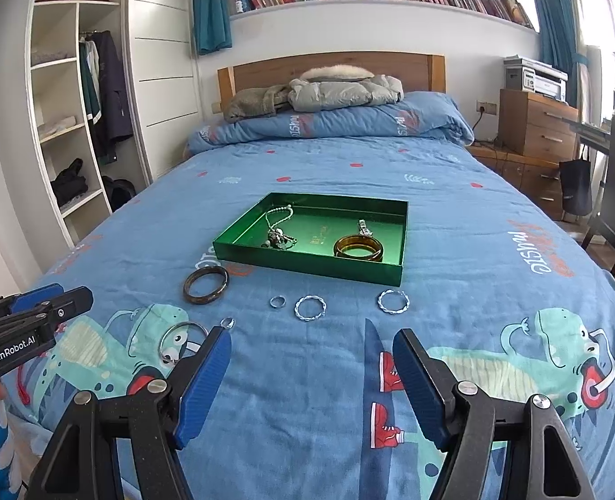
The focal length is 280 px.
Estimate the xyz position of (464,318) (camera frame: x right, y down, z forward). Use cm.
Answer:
(19.4, 8.4, 29.7)

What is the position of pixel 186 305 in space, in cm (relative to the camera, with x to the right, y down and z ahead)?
(-17.7, 8.0, 37.2)

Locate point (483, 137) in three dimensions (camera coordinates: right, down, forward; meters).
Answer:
(1.290, -0.835, 1.618)

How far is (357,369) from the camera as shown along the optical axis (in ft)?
0.865

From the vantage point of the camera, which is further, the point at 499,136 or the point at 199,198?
the point at 499,136

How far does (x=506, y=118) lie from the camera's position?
1.396 metres

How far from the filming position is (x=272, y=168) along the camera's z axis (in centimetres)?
90.0

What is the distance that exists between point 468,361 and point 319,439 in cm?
17.5

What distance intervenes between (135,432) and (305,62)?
6.503ft

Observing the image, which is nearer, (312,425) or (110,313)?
(312,425)

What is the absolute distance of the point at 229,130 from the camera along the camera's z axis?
1.385 meters

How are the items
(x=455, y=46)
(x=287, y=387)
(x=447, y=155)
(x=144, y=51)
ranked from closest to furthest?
(x=287, y=387) < (x=447, y=155) < (x=144, y=51) < (x=455, y=46)

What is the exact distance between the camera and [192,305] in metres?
0.370

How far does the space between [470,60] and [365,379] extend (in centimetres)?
209.3

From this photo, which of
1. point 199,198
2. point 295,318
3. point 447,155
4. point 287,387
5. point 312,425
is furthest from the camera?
point 447,155

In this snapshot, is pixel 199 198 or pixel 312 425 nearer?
pixel 312 425

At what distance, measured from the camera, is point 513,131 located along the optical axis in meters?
1.346

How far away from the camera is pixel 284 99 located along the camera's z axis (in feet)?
4.358

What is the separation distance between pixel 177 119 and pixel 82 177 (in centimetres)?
80.6

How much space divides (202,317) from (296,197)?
1.110 ft

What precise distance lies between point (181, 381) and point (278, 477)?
0.607 feet

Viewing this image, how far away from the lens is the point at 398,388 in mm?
239

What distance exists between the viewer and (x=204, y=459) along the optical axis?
0.629 feet
